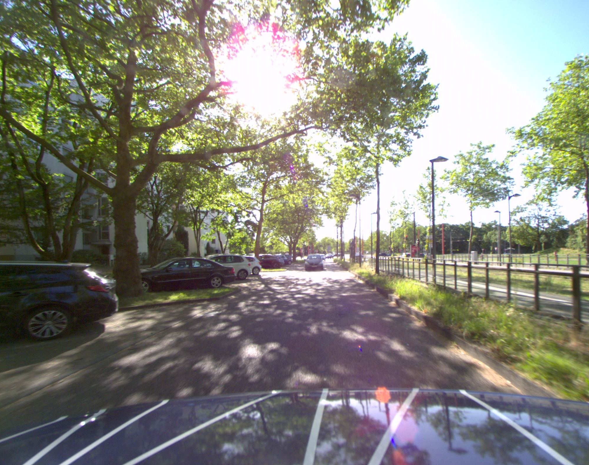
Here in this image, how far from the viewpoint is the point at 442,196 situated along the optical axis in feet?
121

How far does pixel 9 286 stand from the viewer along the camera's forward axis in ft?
17.2

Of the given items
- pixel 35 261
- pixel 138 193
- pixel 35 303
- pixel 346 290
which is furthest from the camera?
pixel 35 261

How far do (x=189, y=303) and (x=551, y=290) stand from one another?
43.4 ft

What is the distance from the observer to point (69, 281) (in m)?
5.64

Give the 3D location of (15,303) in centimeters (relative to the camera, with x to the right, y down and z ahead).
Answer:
(-470, 125, 510)

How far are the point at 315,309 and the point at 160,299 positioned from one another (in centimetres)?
531

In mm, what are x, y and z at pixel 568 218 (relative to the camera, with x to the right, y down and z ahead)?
(46770, -2575, 40373)

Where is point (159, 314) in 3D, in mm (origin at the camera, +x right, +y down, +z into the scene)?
(-3768, 2355, 7938)

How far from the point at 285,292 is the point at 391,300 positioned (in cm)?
521

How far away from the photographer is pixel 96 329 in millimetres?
6453

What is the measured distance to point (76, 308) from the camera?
5555 millimetres

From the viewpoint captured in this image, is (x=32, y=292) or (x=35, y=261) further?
(x=35, y=261)

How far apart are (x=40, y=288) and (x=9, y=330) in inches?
31.0

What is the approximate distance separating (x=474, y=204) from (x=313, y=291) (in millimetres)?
19085

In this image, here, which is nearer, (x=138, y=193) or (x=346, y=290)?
(x=138, y=193)

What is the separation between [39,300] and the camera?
5.34 meters

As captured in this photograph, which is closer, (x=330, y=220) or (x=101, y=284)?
(x=101, y=284)

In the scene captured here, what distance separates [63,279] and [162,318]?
2.47 meters

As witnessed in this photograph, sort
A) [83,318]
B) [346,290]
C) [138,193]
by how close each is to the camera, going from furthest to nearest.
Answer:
[346,290] > [138,193] > [83,318]

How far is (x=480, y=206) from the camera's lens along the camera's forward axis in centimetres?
2644

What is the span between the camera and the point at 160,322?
7.04 meters

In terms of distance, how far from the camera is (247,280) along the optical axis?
17.3m
